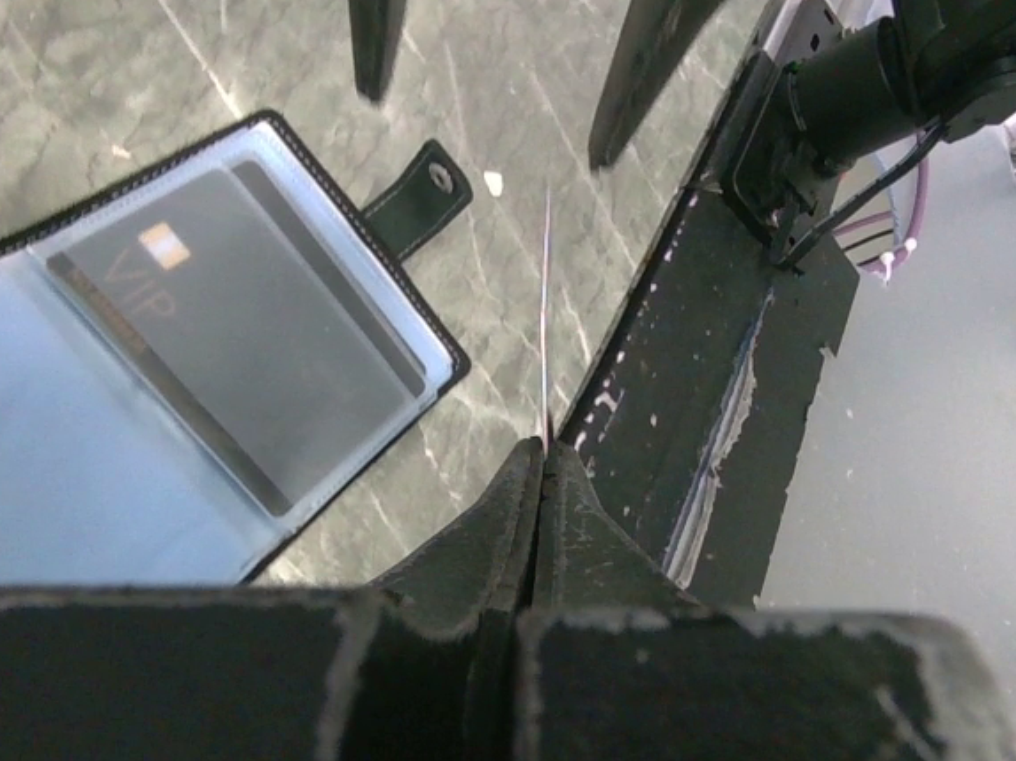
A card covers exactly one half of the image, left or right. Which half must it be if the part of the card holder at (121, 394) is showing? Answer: right
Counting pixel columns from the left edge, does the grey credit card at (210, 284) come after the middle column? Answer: no
